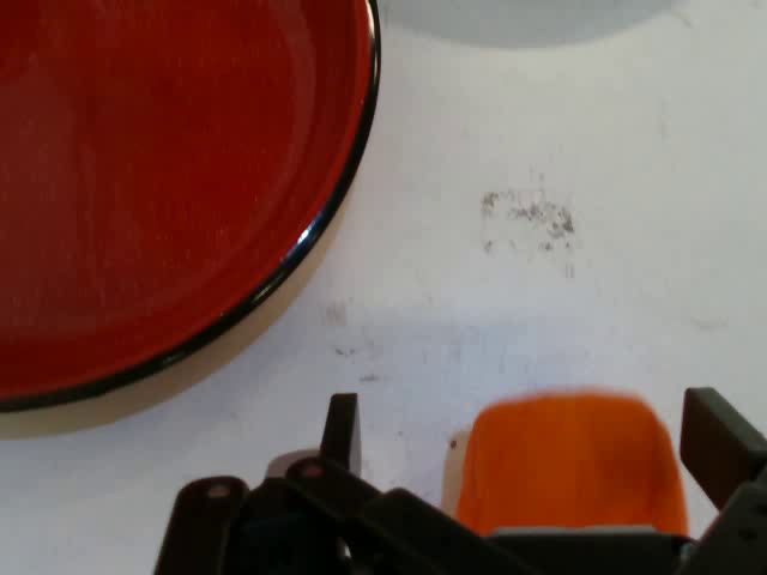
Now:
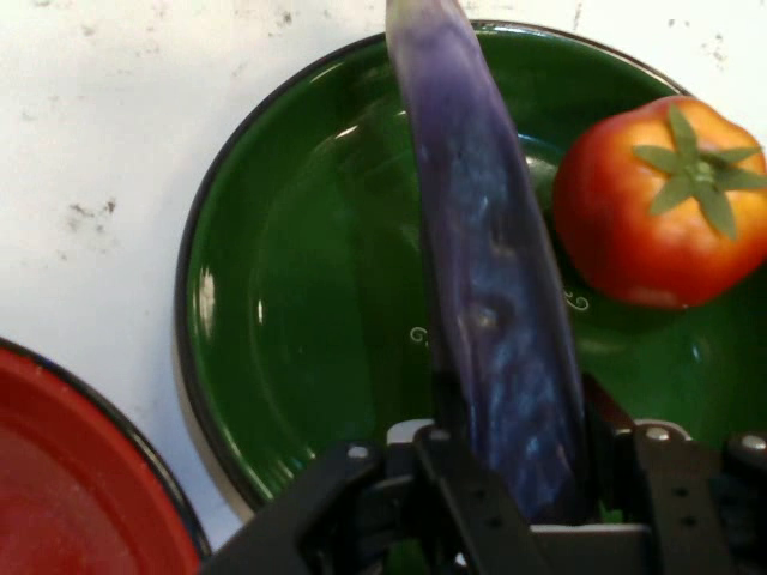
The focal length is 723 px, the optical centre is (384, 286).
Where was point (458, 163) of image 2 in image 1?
out of view
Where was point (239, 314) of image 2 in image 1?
out of view
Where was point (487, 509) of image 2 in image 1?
on the gripper
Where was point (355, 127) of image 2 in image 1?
out of view
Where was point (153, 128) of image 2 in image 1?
out of view
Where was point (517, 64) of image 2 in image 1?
out of view
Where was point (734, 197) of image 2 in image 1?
out of view
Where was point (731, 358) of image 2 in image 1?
out of view
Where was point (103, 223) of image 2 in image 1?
out of view
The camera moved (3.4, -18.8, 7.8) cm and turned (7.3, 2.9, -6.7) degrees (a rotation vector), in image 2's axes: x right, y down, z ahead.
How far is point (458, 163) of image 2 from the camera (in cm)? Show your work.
In image 1: out of view, so can't triangulate
Depth: about 18.0 cm
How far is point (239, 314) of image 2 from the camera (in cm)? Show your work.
In image 1: out of view, so can't triangulate
Depth: about 25.7 cm
